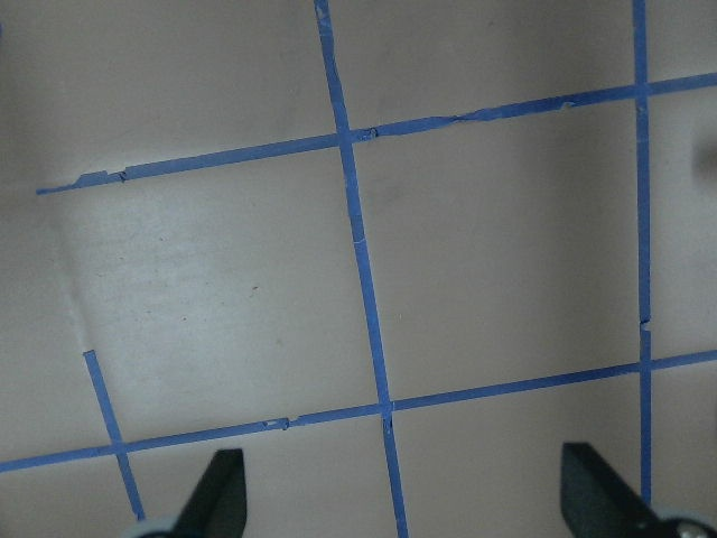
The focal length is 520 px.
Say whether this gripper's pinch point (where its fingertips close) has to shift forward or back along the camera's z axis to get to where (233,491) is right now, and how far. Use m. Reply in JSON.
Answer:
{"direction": "back", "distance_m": 0.027}

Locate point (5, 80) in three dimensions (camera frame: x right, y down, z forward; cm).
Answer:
(-27.2, -14.4, 39.5)

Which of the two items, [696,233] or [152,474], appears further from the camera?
[152,474]

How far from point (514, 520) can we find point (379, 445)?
6.29 inches

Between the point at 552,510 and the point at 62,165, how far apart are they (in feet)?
1.772

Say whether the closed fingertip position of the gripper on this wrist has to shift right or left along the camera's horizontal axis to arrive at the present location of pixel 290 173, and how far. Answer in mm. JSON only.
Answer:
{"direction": "left", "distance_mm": 68}

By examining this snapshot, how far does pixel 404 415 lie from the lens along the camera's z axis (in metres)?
0.478

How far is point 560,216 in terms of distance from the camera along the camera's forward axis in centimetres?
43.5

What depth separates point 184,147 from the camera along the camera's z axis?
41.2cm

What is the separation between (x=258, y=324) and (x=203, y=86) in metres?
0.197

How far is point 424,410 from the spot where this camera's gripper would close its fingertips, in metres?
0.328

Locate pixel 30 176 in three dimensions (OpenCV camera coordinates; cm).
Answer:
(-26.3, -7.4, 41.4)

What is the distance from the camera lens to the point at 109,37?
0.390 m

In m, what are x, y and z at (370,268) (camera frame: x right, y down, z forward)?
(0.008, -0.001, 0.442)

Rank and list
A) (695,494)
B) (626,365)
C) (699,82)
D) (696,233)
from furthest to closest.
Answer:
(695,494), (626,365), (696,233), (699,82)

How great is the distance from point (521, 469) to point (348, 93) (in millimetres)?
376

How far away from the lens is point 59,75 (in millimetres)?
396

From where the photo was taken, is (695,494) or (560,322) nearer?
(560,322)

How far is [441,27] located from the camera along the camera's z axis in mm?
396

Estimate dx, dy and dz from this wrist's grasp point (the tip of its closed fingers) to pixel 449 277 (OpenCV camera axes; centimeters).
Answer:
(6.4, -5.1, 28.6)

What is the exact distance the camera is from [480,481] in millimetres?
498

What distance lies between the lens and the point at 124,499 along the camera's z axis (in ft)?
1.608

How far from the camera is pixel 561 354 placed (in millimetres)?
467

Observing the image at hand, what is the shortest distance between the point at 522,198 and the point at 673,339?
0.194m

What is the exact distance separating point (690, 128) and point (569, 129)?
10.0 cm

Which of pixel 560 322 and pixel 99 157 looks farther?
pixel 560 322

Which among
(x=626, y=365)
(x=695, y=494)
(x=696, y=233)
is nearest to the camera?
(x=696, y=233)
